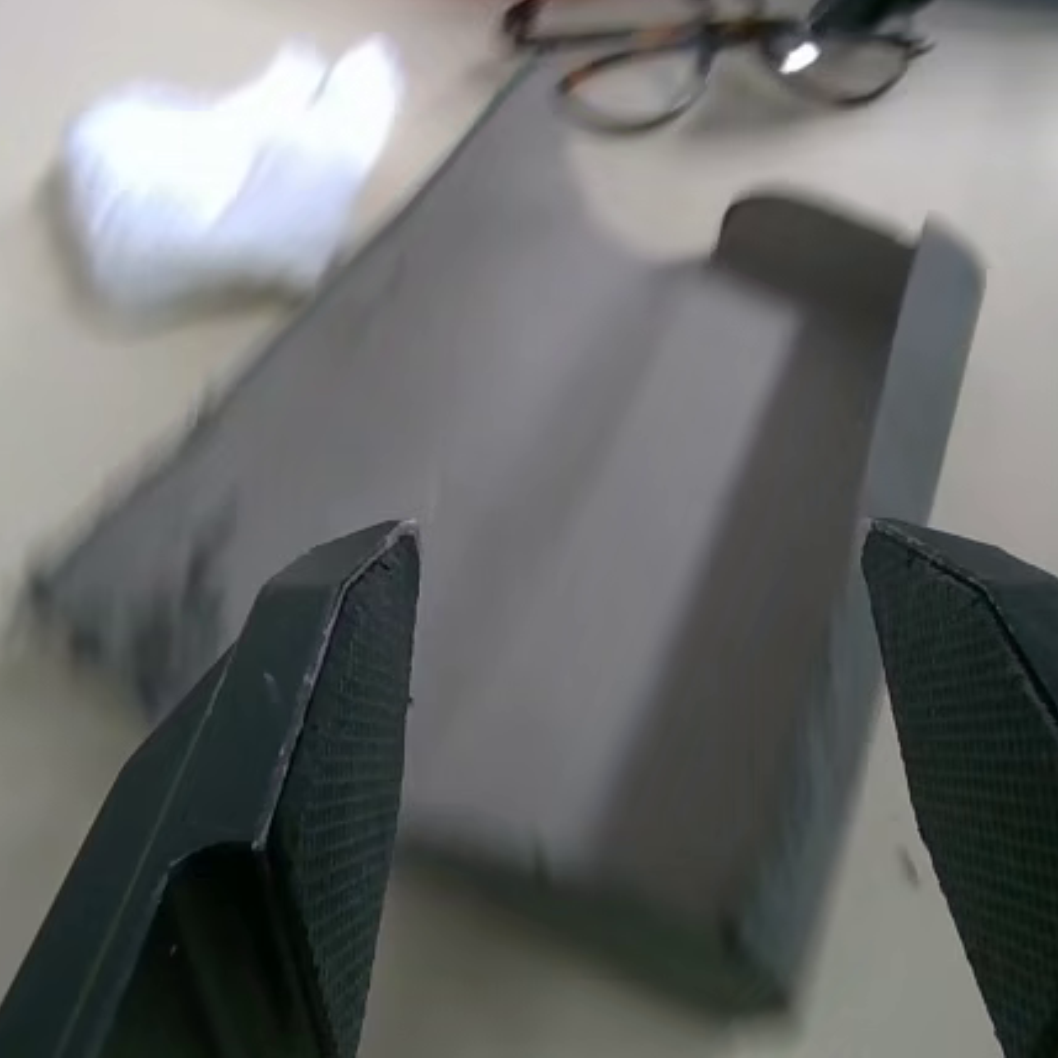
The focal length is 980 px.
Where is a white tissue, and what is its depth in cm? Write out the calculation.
Location: (193, 193)
Opposite edges: (66, 191), (373, 161)
Span in pixels = √((373 - 66)² + (191 - 161)²) = 308 px
True span ≈ 7.3 cm
Depth = focal length × true span / span in pixels = 980 × 7.3 / 308 = 23.2 cm
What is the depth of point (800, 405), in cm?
19.3
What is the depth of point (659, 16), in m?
0.304
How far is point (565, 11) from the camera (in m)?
0.303
